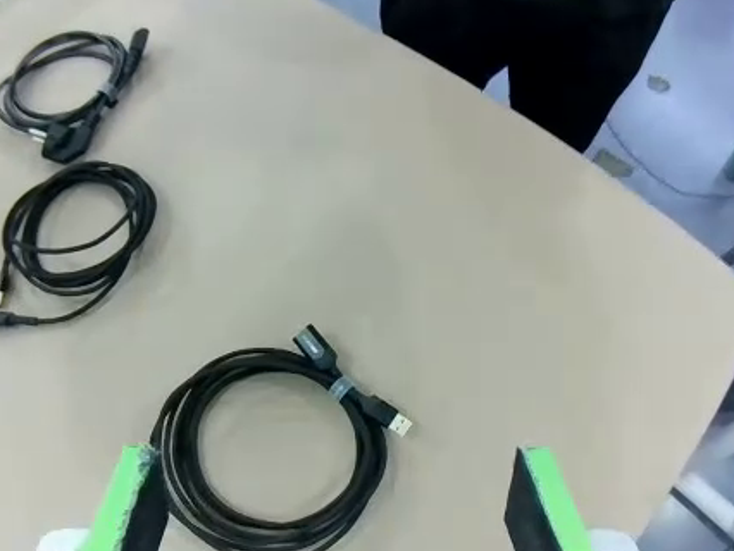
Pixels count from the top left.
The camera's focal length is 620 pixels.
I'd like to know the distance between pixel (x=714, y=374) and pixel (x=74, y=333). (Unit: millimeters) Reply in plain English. As the crow flies, pixel (x=714, y=374) to pixel (x=74, y=333) is 513mm.
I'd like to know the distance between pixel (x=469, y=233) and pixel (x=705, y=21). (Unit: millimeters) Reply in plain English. As the crow flies, pixel (x=469, y=233) to pixel (x=705, y=21) is 2067mm.
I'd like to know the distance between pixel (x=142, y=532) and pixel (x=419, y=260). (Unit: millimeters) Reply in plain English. As the crow flies, pixel (x=142, y=532) to pixel (x=419, y=260) is 393mm.
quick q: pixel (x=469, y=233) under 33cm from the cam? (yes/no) no
